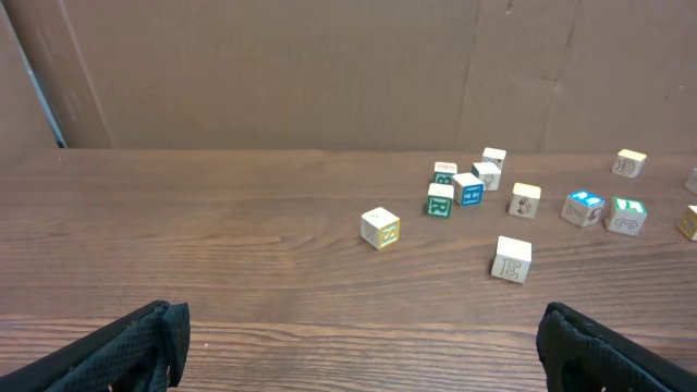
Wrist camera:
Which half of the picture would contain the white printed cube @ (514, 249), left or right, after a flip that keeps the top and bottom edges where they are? left
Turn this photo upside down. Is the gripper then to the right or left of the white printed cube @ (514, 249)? right
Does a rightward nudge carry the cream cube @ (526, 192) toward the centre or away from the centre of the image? away from the centre
